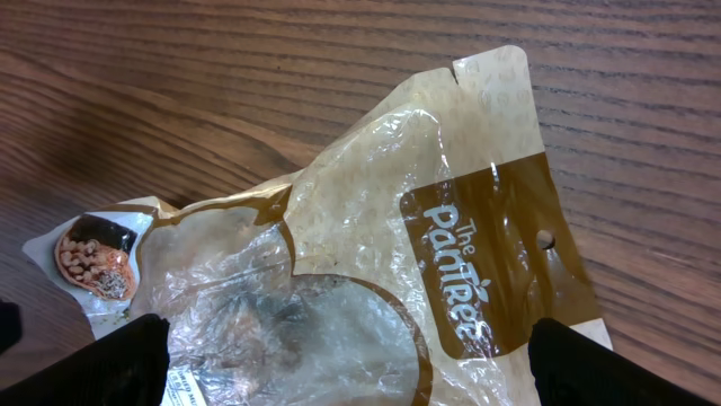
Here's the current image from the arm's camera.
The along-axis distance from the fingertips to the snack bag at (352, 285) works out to 5 centimeters.
